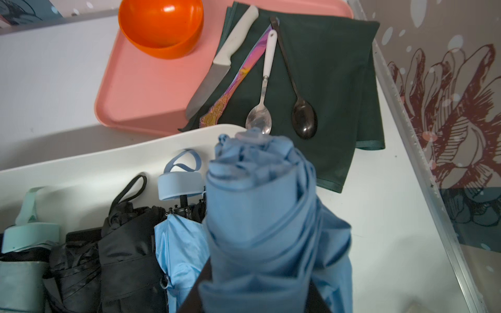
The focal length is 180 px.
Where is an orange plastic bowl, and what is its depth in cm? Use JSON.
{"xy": [160, 26], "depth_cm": 26.6}
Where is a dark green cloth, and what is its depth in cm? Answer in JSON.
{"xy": [325, 81], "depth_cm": 26.9}
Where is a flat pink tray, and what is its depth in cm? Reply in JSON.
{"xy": [141, 89], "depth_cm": 27.5}
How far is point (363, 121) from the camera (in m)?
0.251
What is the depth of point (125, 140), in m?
0.260
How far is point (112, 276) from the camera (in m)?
0.171
